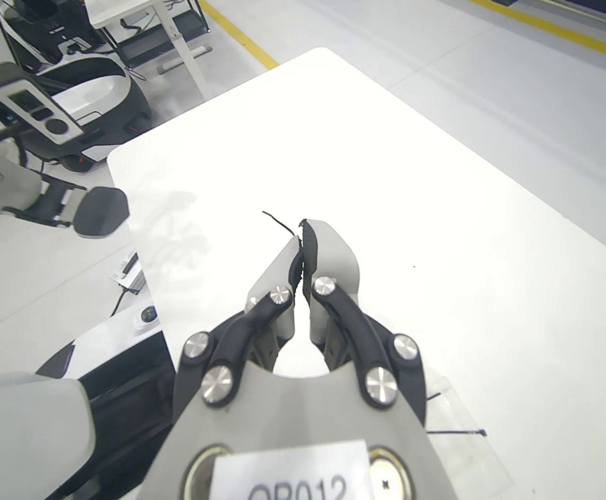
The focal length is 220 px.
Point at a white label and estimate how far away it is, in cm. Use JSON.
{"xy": [335, 471], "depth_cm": 4.3}
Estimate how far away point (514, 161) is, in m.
1.064
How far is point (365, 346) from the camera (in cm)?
6.4
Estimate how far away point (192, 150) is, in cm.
44.0
